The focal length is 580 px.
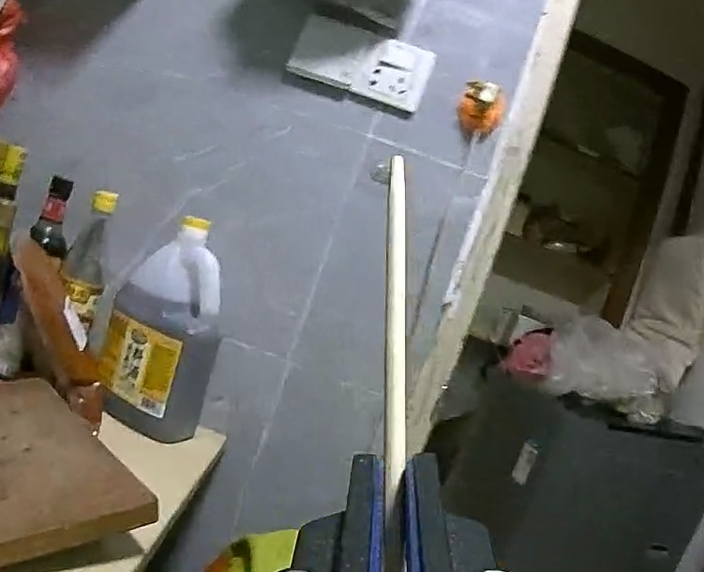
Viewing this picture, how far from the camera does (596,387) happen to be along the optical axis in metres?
1.22

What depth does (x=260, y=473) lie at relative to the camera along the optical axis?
726 millimetres

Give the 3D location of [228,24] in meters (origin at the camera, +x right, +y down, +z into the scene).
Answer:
(-0.166, -0.346, 0.696)

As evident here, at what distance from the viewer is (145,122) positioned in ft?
2.31

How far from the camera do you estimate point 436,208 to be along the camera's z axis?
28.06 inches

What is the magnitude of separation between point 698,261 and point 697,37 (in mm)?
880

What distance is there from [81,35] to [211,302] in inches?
17.34

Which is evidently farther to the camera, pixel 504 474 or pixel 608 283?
pixel 608 283

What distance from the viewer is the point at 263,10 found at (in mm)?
694

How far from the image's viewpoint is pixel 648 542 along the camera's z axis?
112.3cm

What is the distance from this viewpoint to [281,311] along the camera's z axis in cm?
71.5

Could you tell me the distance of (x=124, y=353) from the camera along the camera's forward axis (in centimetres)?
62.6

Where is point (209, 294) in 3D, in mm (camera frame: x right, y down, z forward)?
(-162, 9, 643)

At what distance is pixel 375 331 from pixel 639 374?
2.650 feet

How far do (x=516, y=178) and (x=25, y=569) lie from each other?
0.69 meters

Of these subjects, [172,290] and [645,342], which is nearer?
[172,290]

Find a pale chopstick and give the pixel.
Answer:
(396, 301)

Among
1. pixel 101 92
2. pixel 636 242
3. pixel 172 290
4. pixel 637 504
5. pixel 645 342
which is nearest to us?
pixel 172 290
